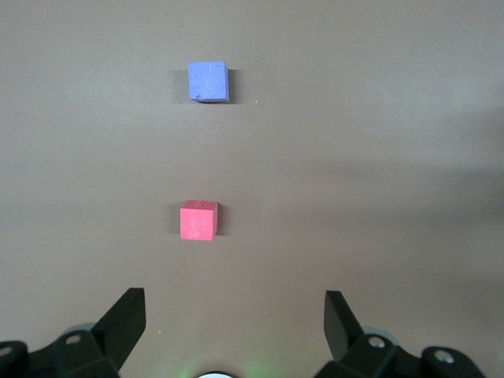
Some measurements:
For the fingers to line up with the block located at <209, 84>, the hand should shift 6.6 centimetres to the left.
Measured in the wrist cam image, the block located at <209, 84>'s vertical distance from the end effector's aim line is 21.1 centimetres up.
Moving straight along its axis, the tool tip reaches the level of the block located at <209, 84> after 36.3 centimetres.
